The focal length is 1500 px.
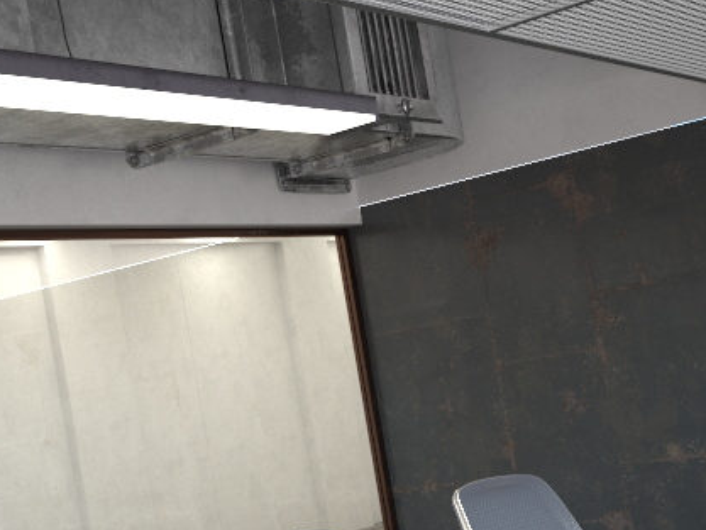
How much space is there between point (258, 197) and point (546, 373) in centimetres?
181

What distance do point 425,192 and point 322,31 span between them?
7.26ft

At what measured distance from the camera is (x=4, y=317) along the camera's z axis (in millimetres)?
6343

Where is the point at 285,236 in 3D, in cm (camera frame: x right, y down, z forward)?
(-37, -16, 829)

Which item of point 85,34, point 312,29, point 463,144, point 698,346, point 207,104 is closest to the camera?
point 207,104

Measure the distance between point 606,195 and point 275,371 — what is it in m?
1.94

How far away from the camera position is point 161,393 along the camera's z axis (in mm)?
7135

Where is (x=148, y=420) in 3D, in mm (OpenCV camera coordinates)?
(-965, 732, 7013)

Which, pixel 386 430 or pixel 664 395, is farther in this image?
pixel 386 430

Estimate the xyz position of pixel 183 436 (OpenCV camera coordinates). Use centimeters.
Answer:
(-82, 83, 722)

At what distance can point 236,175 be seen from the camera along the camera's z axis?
7787 millimetres

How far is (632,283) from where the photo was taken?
792 cm

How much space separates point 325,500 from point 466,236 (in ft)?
5.39

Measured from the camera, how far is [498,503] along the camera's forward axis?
4574 mm

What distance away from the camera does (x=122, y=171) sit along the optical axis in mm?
7018

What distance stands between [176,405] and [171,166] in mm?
1163

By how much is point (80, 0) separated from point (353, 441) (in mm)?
3693

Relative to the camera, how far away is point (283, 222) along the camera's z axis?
8074 millimetres

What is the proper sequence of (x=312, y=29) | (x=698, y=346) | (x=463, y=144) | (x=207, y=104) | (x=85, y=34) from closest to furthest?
(x=207, y=104), (x=85, y=34), (x=312, y=29), (x=698, y=346), (x=463, y=144)

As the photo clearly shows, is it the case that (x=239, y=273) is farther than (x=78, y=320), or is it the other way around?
(x=239, y=273)

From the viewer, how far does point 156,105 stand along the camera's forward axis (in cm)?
457

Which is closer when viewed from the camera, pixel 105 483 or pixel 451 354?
pixel 105 483

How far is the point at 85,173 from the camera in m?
6.79
